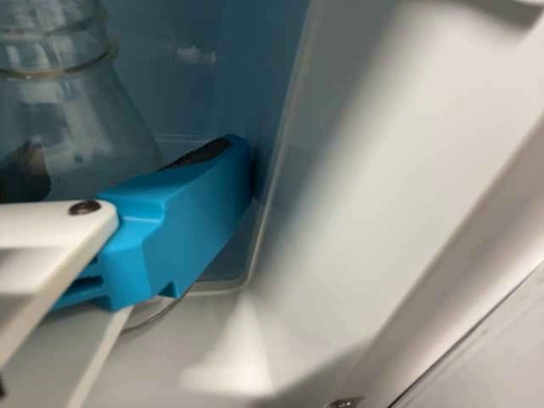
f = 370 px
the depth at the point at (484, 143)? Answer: About 0.061 metres
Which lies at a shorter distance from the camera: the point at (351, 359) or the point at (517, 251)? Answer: The point at (517, 251)
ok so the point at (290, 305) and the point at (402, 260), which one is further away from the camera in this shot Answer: The point at (290, 305)
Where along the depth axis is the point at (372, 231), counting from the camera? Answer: About 0.088 metres
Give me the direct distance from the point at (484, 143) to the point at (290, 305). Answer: About 0.088 metres
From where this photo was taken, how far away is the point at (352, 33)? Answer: About 0.094 metres
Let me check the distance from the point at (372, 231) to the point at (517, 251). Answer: About 0.028 metres
